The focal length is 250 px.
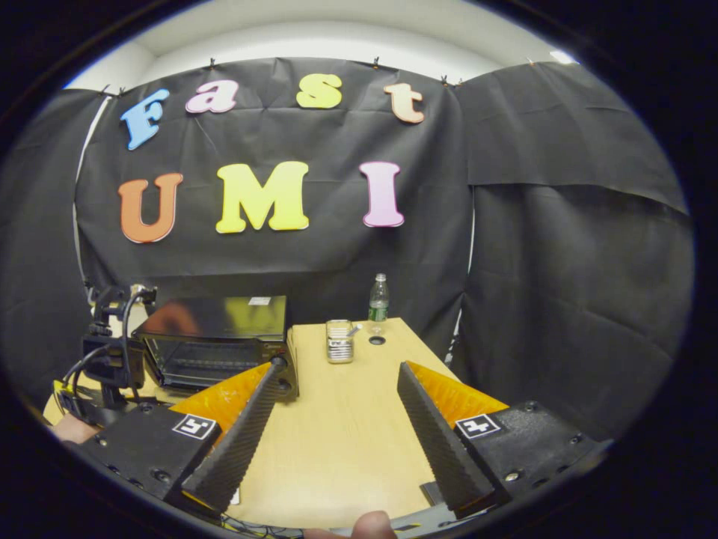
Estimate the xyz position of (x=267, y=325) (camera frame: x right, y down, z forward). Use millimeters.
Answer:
(-177, 123, 430)

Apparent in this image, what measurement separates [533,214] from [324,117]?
92.1 cm

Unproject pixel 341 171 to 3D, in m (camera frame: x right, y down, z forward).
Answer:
(-0.060, -0.433, 0.857)

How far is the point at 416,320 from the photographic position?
105.8 cm

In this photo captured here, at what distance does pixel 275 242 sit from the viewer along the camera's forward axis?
841 mm

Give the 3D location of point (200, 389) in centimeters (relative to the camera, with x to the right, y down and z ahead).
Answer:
(-34.6, 30.4, 37.8)

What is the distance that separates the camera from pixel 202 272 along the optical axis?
2.538 ft

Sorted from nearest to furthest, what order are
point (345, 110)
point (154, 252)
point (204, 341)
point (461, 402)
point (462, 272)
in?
point (461, 402) < point (204, 341) < point (154, 252) < point (345, 110) < point (462, 272)

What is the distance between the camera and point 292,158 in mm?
799

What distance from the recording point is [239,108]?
0.666 meters

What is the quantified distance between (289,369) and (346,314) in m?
0.557

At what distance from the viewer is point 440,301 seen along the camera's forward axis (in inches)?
42.41

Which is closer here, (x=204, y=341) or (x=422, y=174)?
(x=204, y=341)

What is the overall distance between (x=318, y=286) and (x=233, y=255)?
35.2cm

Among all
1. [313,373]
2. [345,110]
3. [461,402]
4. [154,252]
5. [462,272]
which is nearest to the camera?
[461,402]

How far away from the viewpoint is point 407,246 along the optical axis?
0.974 meters

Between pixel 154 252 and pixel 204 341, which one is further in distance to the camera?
pixel 154 252

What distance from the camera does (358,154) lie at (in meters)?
0.858

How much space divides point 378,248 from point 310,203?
1.070ft

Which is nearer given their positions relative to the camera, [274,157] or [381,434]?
[381,434]

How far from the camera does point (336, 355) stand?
598 mm

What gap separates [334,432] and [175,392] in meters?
0.381

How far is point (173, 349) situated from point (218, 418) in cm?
57.0
